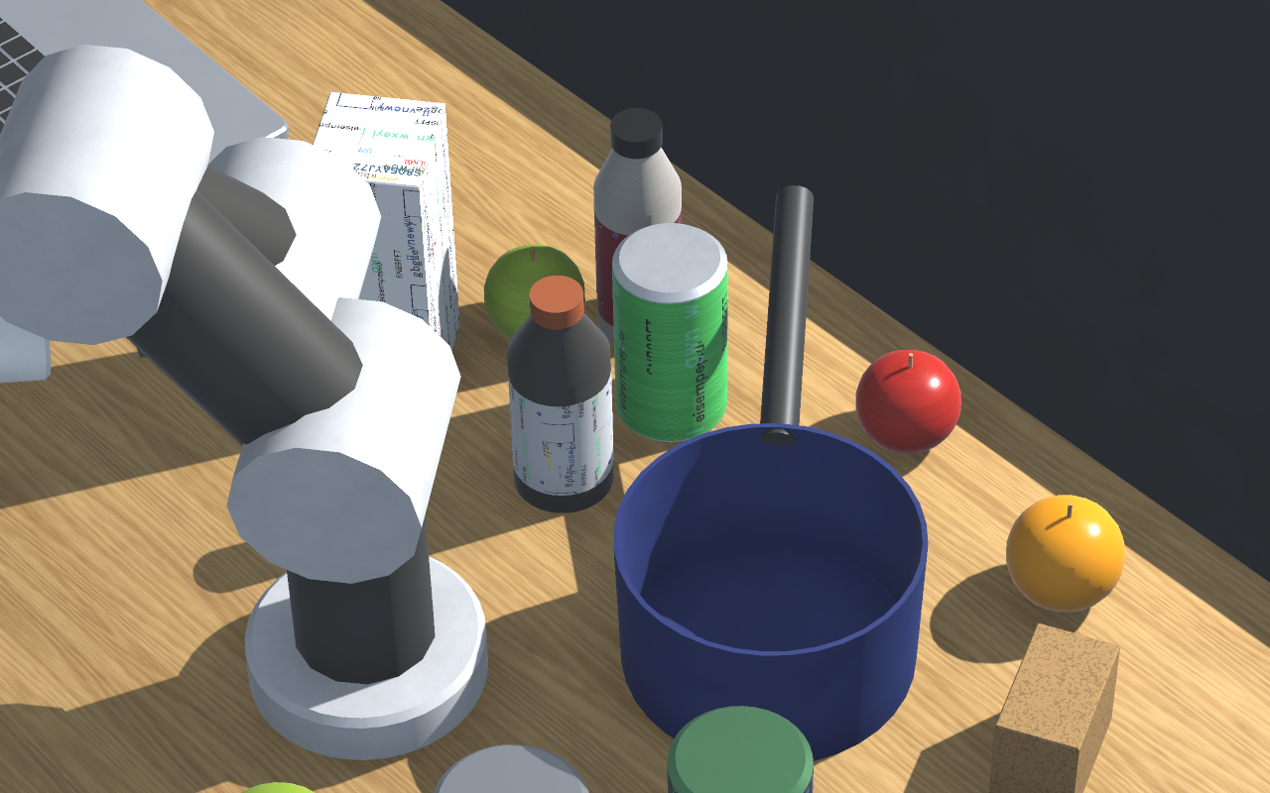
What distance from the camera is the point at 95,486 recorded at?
2.168m

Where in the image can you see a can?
(670,331)

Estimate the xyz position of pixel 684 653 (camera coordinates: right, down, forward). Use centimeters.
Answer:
(2.6, 13.6, 196.7)

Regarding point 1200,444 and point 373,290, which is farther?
point 1200,444

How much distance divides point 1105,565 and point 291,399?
47.9 centimetres

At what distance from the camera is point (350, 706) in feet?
6.572

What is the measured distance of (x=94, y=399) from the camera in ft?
7.277

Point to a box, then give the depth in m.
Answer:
(1055, 714), 1.956 m

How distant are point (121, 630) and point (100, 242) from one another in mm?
375

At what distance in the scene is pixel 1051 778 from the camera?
1.963 m

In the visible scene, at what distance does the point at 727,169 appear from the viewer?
2709 millimetres

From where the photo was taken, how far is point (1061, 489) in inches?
84.86

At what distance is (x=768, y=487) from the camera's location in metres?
2.095

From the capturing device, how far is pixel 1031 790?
197.6 centimetres

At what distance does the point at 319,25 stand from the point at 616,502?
0.477 m

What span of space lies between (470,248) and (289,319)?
44.9 cm

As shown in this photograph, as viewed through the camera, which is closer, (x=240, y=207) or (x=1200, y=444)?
(x=240, y=207)

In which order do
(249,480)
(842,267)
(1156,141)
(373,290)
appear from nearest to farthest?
(249,480)
(373,290)
(1156,141)
(842,267)

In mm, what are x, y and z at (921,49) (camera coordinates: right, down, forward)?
(189, -230, 2453)
